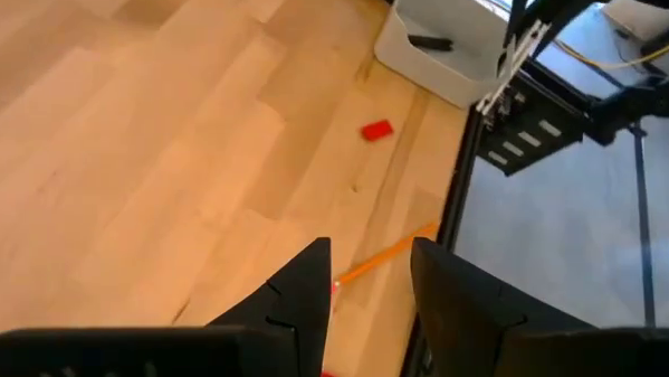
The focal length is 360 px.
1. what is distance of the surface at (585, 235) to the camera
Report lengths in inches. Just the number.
70.2
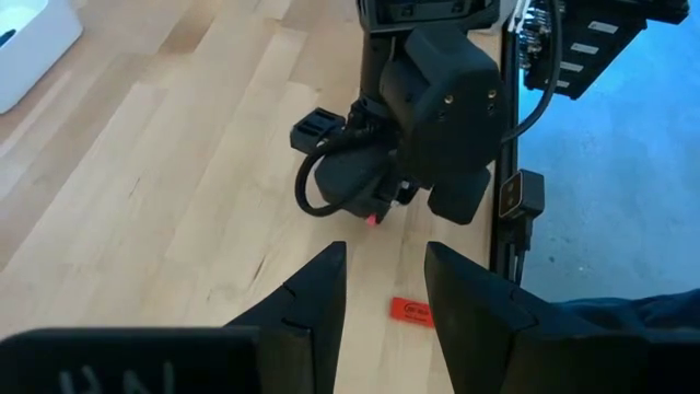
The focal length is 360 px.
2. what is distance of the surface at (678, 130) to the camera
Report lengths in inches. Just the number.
61.5
